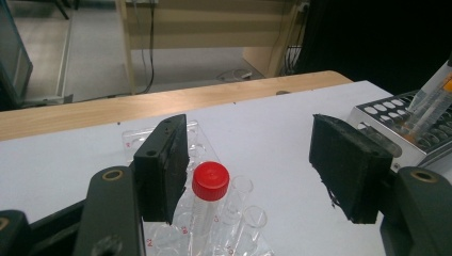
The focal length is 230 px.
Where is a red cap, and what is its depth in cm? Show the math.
Pixel: (211, 174)
Endpoints: (210, 162), (210, 201)
Apparent size = 201 − 162 = 39 px
Actual size ≈ 2.2 cm
Depth = focal length × actual size ÷ apparent size = 230 × 2.2 ÷ 39 = 13.0 cm
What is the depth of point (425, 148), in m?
0.273
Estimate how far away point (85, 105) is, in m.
0.399
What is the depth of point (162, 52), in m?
2.223
